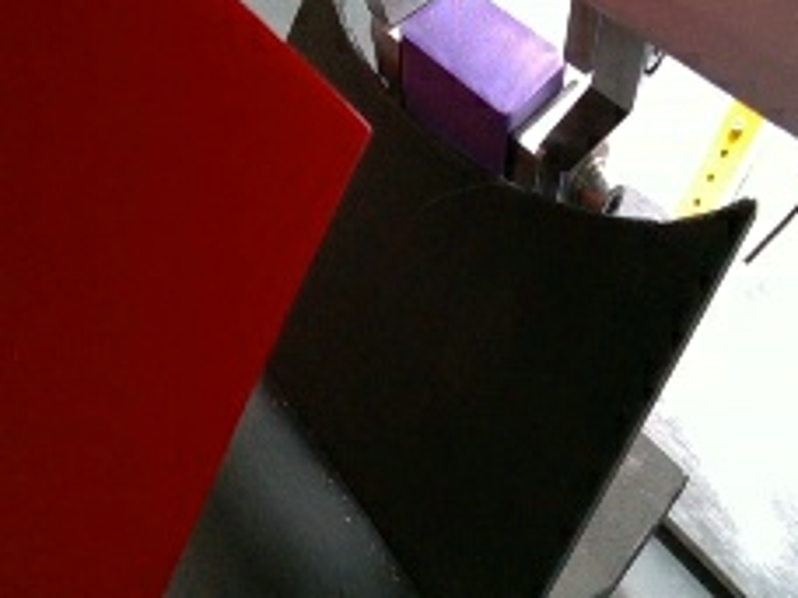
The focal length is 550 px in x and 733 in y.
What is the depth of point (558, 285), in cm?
9.9
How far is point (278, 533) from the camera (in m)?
0.089
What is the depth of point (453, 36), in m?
0.120
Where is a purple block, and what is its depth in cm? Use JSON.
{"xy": [470, 71], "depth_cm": 11.5}
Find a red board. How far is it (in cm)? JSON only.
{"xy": [173, 176], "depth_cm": 4.1}
